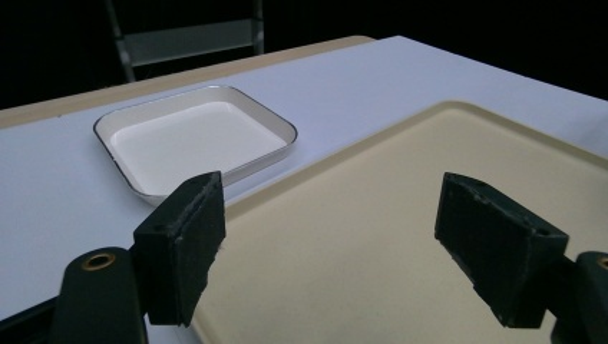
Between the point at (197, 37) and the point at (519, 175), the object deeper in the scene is the point at (197, 37).
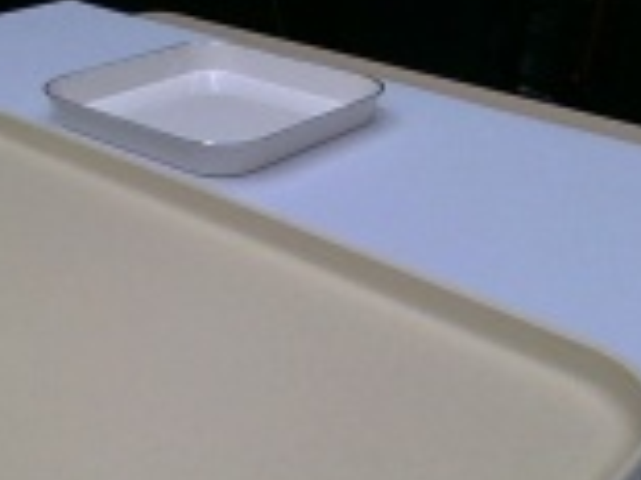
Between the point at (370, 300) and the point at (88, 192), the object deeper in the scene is the point at (88, 192).
